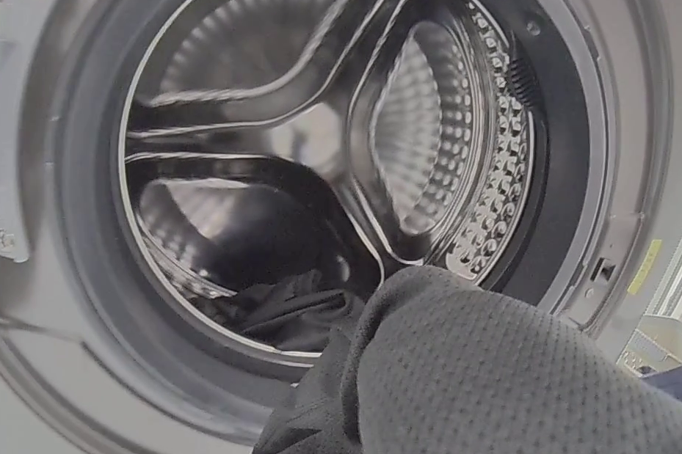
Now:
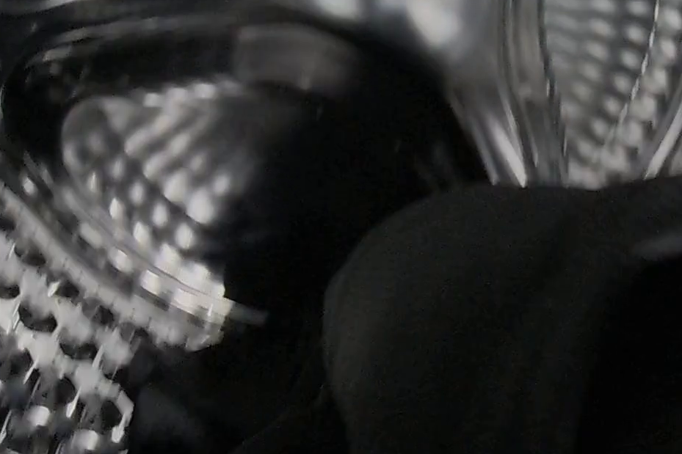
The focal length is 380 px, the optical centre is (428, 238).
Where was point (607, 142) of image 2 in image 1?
[411, 200]
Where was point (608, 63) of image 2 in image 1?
[404, 162]
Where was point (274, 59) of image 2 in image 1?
[251, 172]
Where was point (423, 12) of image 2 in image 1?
[313, 152]
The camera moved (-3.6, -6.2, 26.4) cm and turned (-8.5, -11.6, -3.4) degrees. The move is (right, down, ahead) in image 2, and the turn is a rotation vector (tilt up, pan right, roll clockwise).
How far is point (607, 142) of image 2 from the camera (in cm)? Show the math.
Same point in image 1: (411, 200)
Lens distortion: too large to triangulate
Depth by eye ≈ 24.5 cm
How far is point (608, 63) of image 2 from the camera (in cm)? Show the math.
Same point in image 1: (404, 162)
Lens distortion: too large to triangulate
Depth by eye ≈ 21.3 cm
